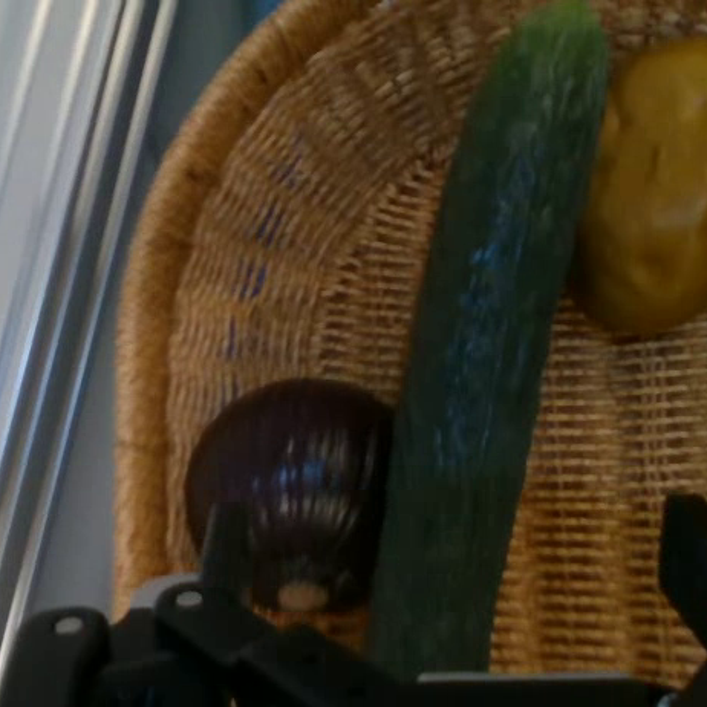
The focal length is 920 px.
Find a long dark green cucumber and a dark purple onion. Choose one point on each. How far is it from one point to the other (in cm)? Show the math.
Long dark green cucumber: pixel (484, 352), depth ≈ 25.8 cm
Dark purple onion: pixel (294, 481), depth ≈ 28.0 cm
Gap across the image ≈ 6.5 cm
Depth gap = 28.0 - 25.8 = 2.2 cm
Straight-line distance = sqrt(gap across the image^2 + depth gap^2) = sqrt(6.5^2 + 2.2^2) = 6.9 cm
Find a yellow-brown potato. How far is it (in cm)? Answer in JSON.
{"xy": [675, 185], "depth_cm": 27.4}
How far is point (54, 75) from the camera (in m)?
0.483
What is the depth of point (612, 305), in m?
0.290
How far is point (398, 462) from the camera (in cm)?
27.0
